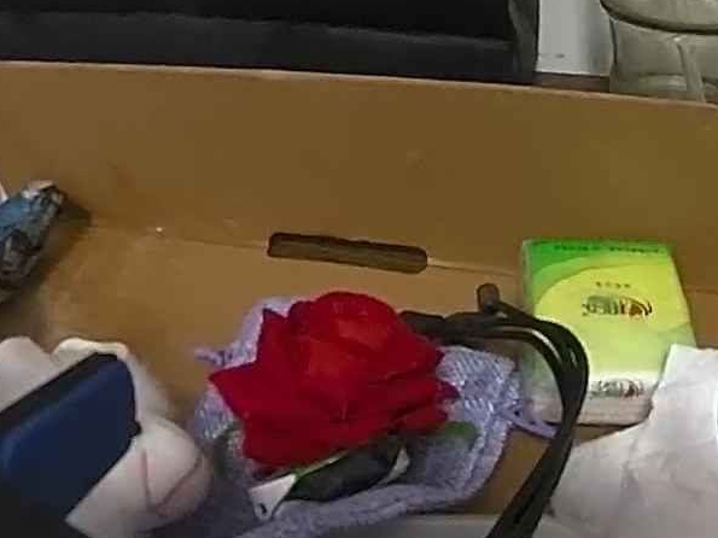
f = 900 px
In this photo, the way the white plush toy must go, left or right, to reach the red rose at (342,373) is right.
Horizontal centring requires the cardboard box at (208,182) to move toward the right.
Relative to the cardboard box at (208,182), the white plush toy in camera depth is closer.
